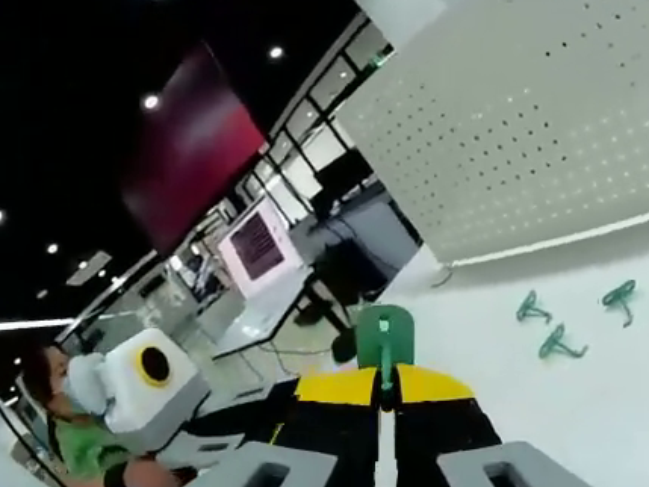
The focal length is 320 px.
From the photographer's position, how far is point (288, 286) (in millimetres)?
876

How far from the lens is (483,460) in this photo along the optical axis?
0.169 feet

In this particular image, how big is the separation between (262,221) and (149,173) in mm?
392

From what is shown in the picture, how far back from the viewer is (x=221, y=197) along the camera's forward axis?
2.662ft

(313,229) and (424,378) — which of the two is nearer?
(424,378)

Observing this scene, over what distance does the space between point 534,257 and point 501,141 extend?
0.622 ft

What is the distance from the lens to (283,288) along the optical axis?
35.08 inches

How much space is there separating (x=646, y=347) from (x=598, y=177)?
231mm

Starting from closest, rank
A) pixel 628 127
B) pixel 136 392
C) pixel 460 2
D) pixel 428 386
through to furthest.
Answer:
pixel 428 386 < pixel 136 392 < pixel 628 127 < pixel 460 2

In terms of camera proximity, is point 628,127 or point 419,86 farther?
point 419,86

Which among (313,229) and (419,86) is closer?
(419,86)

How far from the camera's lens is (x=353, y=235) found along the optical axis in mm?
2686

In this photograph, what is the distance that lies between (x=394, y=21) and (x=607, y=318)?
2.92 metres

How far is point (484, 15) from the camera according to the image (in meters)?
0.27

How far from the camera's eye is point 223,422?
0.18 meters

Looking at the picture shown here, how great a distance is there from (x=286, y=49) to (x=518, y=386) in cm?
420.2

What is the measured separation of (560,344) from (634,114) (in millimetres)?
278

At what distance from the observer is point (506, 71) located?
0.30 metres

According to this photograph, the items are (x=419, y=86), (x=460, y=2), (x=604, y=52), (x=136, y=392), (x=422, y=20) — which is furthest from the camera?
(x=422, y=20)

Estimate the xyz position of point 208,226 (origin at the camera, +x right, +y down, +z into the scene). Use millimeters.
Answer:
(-2254, -296, 5869)

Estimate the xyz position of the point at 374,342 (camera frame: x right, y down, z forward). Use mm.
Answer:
(20, 41, 128)

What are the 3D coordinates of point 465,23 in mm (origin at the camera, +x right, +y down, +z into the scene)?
(161, -271, 295)

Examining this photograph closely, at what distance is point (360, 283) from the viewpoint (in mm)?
2831
